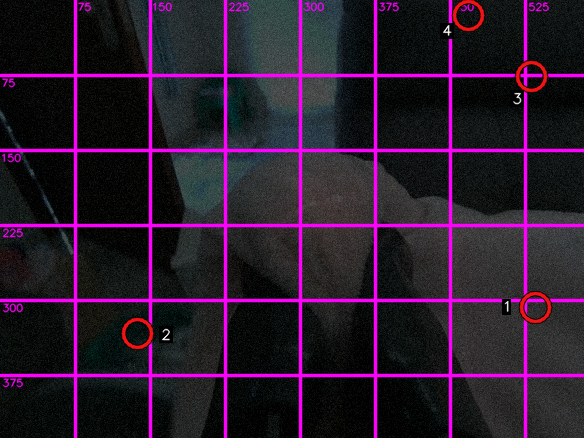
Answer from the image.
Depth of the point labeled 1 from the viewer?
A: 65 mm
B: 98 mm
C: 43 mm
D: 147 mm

B: 98 mm

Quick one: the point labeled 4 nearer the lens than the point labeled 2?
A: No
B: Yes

B: Yes

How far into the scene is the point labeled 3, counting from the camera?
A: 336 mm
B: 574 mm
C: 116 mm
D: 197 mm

B: 574 mm

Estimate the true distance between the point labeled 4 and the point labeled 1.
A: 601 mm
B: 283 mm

A: 601 mm

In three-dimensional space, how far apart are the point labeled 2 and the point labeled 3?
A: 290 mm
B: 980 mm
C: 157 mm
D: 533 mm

B: 980 mm

